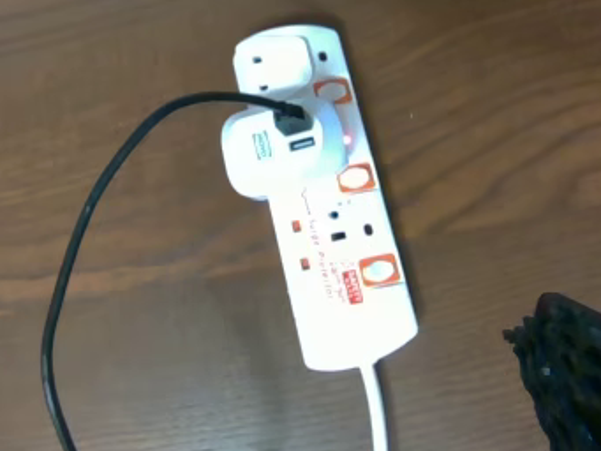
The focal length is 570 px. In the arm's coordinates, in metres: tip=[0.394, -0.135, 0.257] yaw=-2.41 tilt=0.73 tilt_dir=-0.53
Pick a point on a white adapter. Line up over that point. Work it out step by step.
White adapter: pixel (298, 162)
Going straight down, the gripper lands at: (329, 323)
Offset right in the image ≈ -0.011 m
Offset up in the image ≈ 0.085 m
Image right, in the arm's axes = (cos(yaw), sin(yaw)) = (cos(-2.41), sin(-2.41)) = (-0.744, -0.668)
Image up, in the arm's axes = (-sin(yaw), cos(yaw)) = (0.668, -0.744)
Move = offset right × image right + offset up × image up = -0.011 × (-0.744, -0.668) + 0.085 × (0.668, -0.744) = (0.065, -0.056) m
Target = tip + move = (0.394, -0.135) + (0.065, -0.056) = (0.459, -0.191) m
Length of the move = √(0.065² + (-0.056)²) = 0.086 m
Lined up before the move (within 0.02 m)? 0.086 ≥ 0.02, so no
